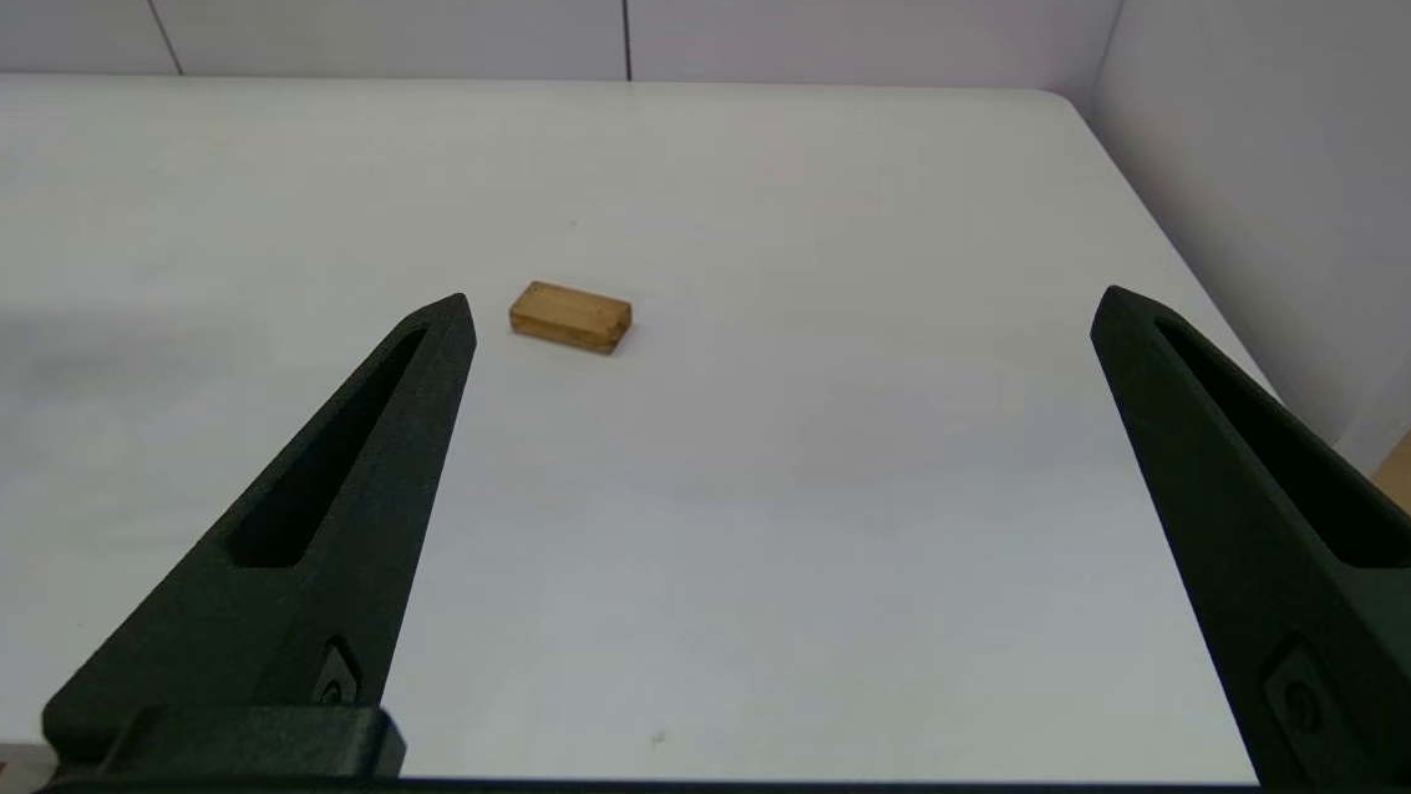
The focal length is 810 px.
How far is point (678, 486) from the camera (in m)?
0.336
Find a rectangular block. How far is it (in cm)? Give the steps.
Location: (569, 314)
Opposite edges: (513, 303), (627, 331)
Size in pixels = sqrt((627 - 513)^2 + (331 - 303)^2) = 117 px
Actual size ≈ 6.0 cm
Depth = focal length * actual size / size in pixels = 810 * 6.0 / 117 = 41.5 cm
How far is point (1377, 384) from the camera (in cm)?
36.4
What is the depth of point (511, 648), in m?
0.279
